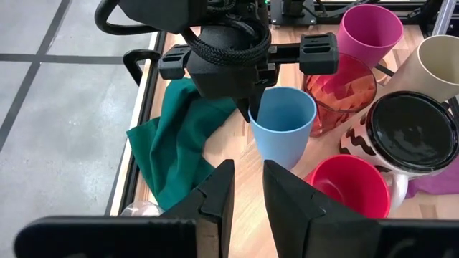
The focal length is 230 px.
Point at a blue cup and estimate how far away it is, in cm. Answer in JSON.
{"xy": [282, 125], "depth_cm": 35.1}
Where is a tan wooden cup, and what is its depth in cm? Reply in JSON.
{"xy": [426, 75], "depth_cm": 27.3}
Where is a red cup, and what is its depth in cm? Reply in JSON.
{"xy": [345, 176], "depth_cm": 30.3}
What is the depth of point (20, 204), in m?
1.34
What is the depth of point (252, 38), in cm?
19.5
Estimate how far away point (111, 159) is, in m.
1.44
